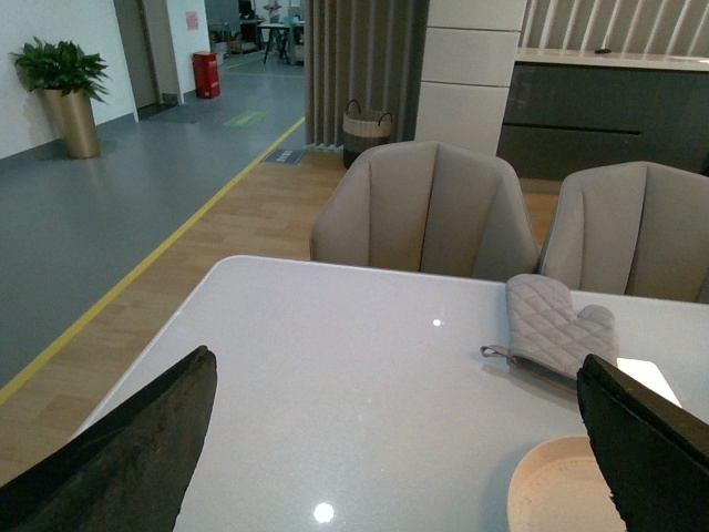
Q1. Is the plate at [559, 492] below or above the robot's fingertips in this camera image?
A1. Below.

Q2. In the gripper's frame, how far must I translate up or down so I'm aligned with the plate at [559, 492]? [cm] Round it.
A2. 35 centimetres down.

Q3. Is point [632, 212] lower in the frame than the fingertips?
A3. No.

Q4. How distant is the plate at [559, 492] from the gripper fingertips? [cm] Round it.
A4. 45 centimetres.

